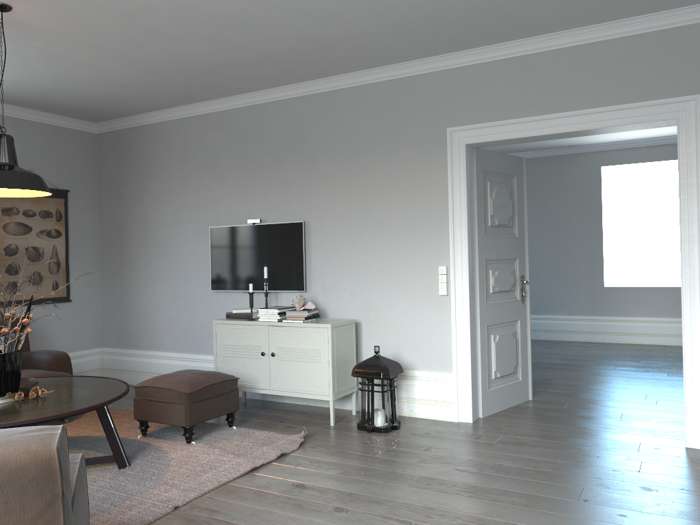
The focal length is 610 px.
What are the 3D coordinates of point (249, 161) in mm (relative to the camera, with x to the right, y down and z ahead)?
(-916, -880, 5507)

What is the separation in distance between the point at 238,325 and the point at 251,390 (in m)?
0.53

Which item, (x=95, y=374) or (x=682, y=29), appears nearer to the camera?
(x=682, y=29)

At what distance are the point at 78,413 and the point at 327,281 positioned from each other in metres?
2.40

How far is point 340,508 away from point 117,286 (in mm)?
4238

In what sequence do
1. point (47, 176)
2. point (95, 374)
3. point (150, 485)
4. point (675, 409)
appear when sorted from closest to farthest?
point (150, 485) < point (675, 409) < point (47, 176) < point (95, 374)

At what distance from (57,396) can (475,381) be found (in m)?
2.85

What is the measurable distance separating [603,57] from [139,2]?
2954mm

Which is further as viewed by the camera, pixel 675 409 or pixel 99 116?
pixel 99 116

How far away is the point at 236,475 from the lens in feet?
11.4

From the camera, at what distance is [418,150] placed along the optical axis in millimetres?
4698

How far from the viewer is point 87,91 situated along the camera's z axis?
5.24 m

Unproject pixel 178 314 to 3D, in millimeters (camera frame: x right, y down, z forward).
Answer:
(-1682, 546, 5954)

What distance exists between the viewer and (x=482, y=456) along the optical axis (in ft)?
12.2

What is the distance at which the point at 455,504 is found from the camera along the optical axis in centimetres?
303

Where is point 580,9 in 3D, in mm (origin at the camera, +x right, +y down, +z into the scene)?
(1419, -1533, 3728)

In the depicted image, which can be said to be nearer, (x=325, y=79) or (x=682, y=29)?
(x=682, y=29)

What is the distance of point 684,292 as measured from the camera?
12.5 feet

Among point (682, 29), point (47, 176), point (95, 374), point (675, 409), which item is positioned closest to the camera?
point (682, 29)

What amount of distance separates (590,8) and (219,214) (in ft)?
11.6

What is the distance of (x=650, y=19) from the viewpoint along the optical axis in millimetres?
3851

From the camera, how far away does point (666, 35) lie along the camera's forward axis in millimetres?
3856

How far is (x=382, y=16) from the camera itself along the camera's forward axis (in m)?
3.77
